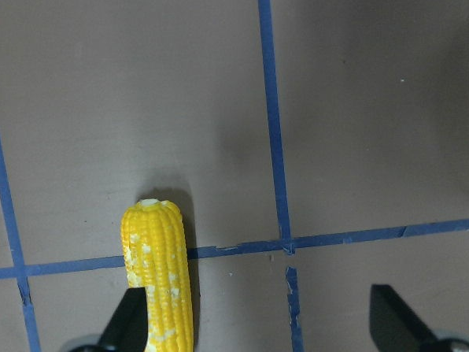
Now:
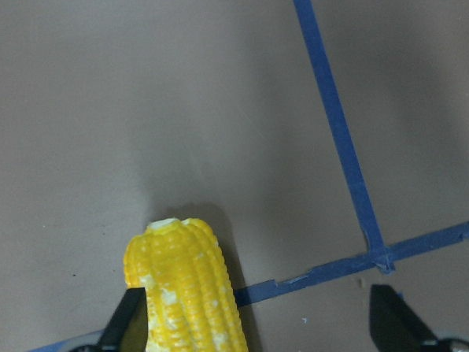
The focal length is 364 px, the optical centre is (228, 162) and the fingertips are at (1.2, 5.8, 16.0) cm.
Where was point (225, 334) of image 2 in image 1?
[176, 275]
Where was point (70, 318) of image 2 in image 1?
[79, 247]
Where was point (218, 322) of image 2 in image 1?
[173, 267]
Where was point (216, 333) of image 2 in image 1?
[171, 273]
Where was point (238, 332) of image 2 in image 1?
[185, 275]
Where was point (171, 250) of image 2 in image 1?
[152, 221]
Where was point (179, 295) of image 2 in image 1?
[152, 248]
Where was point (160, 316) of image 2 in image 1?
[139, 258]
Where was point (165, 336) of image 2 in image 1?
[140, 270]
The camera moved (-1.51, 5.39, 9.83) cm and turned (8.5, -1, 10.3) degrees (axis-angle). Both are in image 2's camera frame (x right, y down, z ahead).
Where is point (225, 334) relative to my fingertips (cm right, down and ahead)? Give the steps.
Same point in image 1: (176, 275)
Lens distortion: small, but there's too little parallax to triangulate reliably
Estimated depth: about 17.7 cm
Right of the camera = (x - centre x) * depth / focal length = (225 - 228) * 17.7 / 364 = -0.1 cm
Down from the camera = (y - centre y) * depth / focal length = (334 - 162) * 17.7 / 364 = 8.4 cm
From the fingertips = (right, down, depth) - fingertips = (-0.1, 8.4, 17.7) - (1.2, 5.8, 16.0) = (-1.3, 2.6, 1.7) cm
If I closed now, would that point be between the fingertips? no
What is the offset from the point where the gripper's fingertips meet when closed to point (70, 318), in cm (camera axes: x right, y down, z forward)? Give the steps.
Same point in image 1: (79, 247)
Lens distortion: small
Corrected for the turn = (79, 247) rotated by (-8.5, 1, -10.3) degrees = (102, 332)
Disparity in x = 102 - 70 = 32 px
Pixels from centre = 102 - 228 = -126 px
Depth = (focal length * move right - pixels from centre * move ahead) / disparity = (364 * (-1.51) - (-126) * 9.83) / 32 = (-549.64 - (-1238.58)) / 32 = 688.94 / 32 = 21.5 cm
Right of the camera = (x - centre x) * depth / focal length = (70 - 228) * 21.5 / 364 = -9.3 cm
Down from the camera = (y - centre y) * depth / focal length = (318 - 162) * 21.5 / 364 = 9.2 cm
From the fingertips = (right, down, depth) - fingertips = (-9.3, 9.2, 21.5) - (1.2, 5.8, 16.0) = (-10.5, 3.4, 5.5) cm
If I closed now, would that point be between the fingertips? no
